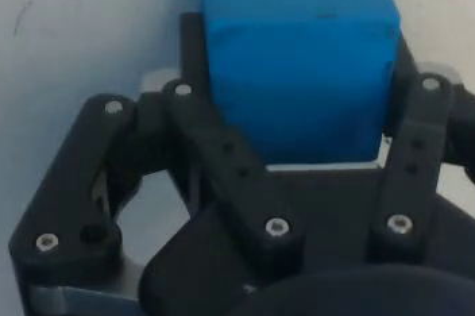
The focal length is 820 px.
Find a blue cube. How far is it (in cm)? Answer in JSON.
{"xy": [315, 83], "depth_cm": 20.6}
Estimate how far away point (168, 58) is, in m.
0.27
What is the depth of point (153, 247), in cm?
32.8
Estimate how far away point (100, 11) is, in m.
0.26
